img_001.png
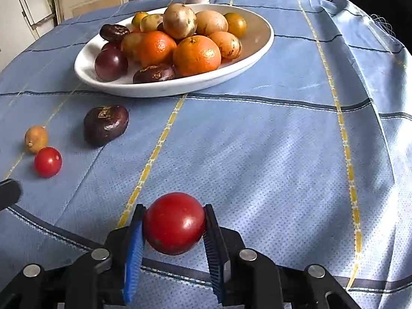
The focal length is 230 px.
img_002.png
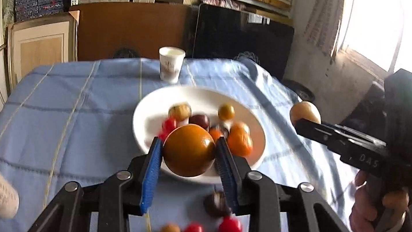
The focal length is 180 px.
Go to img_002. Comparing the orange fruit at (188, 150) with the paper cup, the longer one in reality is the paper cup.
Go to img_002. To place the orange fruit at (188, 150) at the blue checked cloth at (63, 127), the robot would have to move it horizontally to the left in the image.
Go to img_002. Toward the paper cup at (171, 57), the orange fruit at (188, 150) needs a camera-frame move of 2 inches left, 6 inches up and 14 inches forward.
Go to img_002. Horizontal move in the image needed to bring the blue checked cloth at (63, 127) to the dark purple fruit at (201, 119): right.
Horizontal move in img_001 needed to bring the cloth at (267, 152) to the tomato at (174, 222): left.
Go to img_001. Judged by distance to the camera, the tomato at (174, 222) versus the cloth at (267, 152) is closer.
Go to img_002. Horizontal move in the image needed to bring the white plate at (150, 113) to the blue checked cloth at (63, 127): left.
